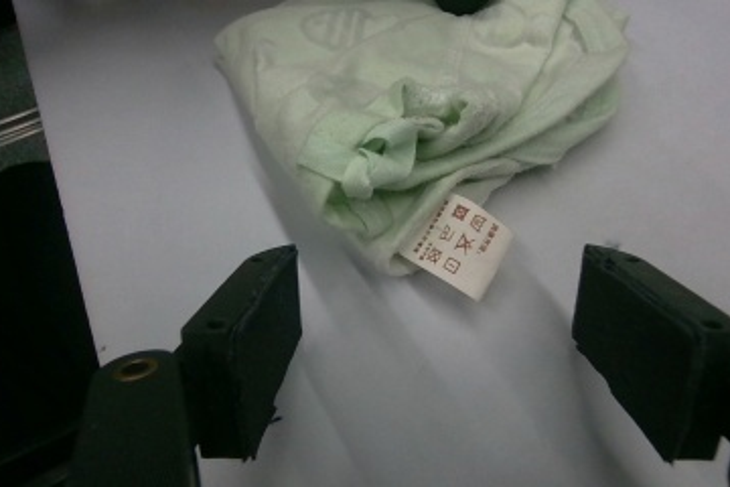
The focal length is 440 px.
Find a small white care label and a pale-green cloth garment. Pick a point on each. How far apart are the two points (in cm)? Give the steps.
Small white care label: pixel (457, 248), depth ~ 12.2 cm
Pale-green cloth garment: pixel (412, 102), depth ~ 12.1 cm
Offset in the image plane ~ 4.2 cm
Depth offset = 12.2 - 12.1 = 0.1 cm
Distance = sqrt(offset in the image plane**2 + depth offset**2) = sqrt(4.2**2 + 0.1**2) = 4.2 cm
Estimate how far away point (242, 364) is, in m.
0.068
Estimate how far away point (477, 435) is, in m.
0.107
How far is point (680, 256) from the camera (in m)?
0.119
